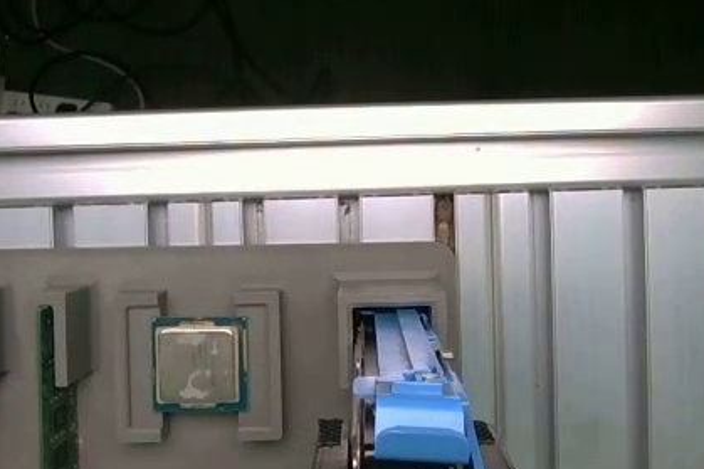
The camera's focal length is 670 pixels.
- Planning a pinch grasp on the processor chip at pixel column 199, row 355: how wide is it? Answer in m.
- I'd say 0.035m.
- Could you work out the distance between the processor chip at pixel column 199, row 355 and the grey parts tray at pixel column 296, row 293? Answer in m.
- Looks like 0.045m.
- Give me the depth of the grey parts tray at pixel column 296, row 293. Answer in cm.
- About 27.0cm.
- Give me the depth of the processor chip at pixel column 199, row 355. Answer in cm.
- Somewhere near 25.8cm.
